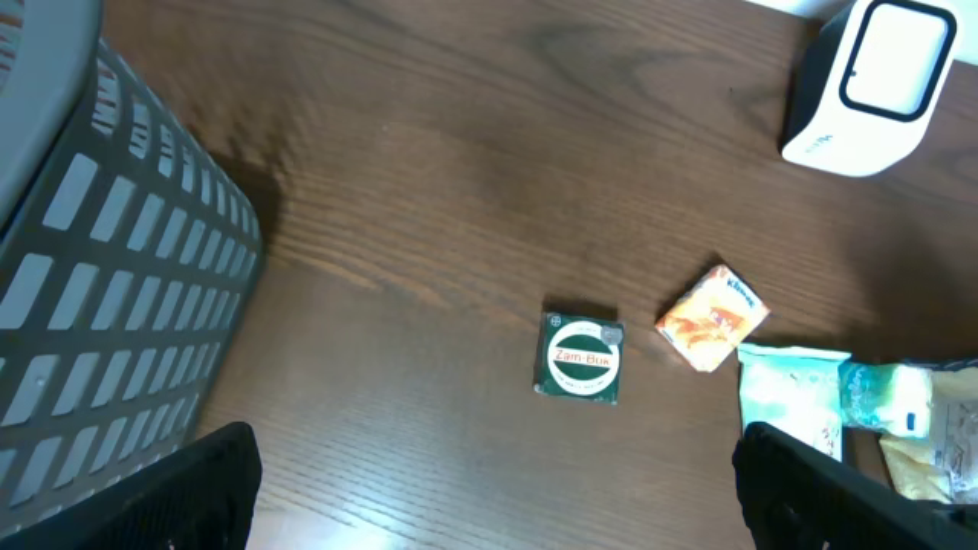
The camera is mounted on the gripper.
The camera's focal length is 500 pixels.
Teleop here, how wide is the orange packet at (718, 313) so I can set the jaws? approx. 54 mm
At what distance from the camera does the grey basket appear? approx. 212 mm
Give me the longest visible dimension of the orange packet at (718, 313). approx. 75 mm
